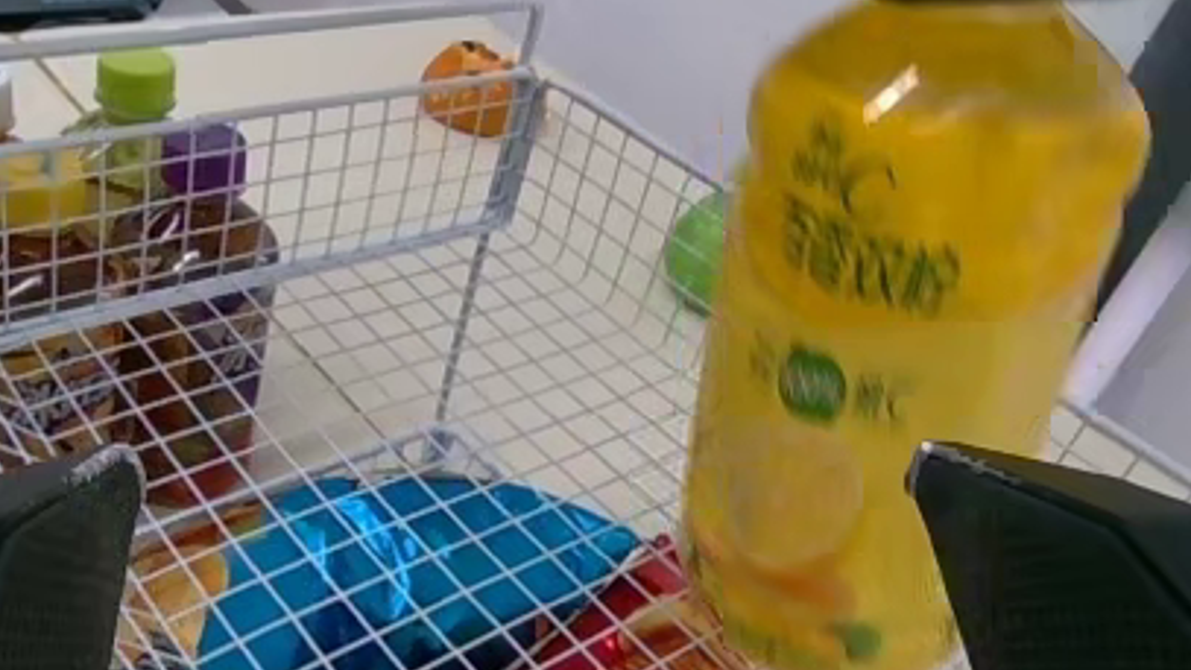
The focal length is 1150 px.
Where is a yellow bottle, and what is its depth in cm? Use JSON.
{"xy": [952, 150], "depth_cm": 16.8}
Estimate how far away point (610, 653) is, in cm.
37.3
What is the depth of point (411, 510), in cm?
36.4
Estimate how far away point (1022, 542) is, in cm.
8.6
